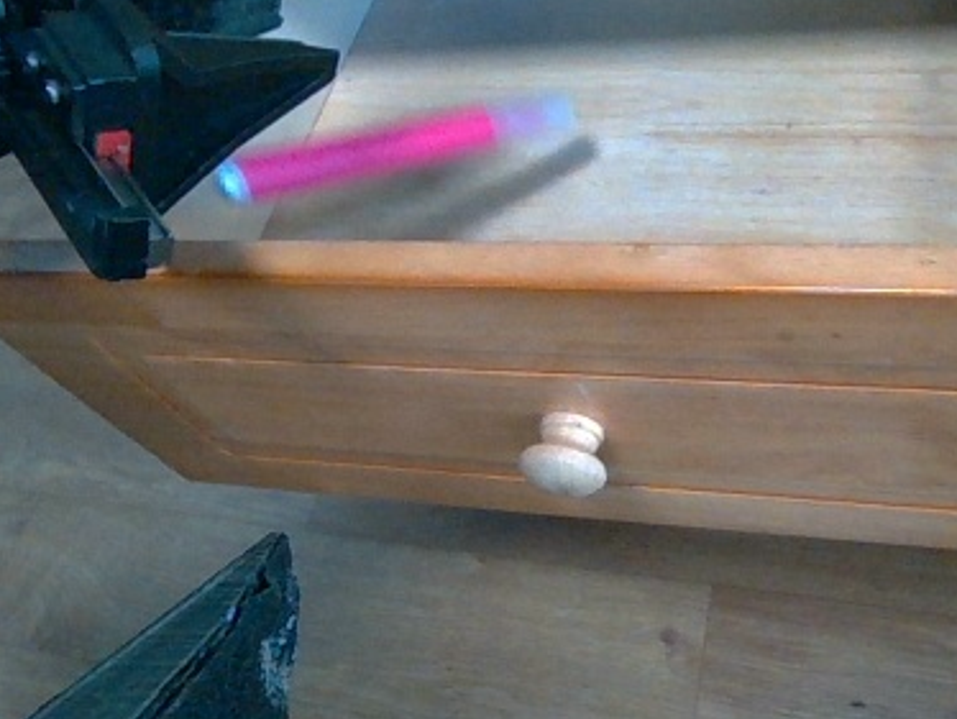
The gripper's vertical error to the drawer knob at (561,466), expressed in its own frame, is 10.3 centimeters down.
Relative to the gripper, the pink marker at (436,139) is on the left.
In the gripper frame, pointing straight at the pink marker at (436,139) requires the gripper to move down.
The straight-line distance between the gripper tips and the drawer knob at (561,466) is 18.3 centimeters.
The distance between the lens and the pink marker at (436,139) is 38.9 centimeters.
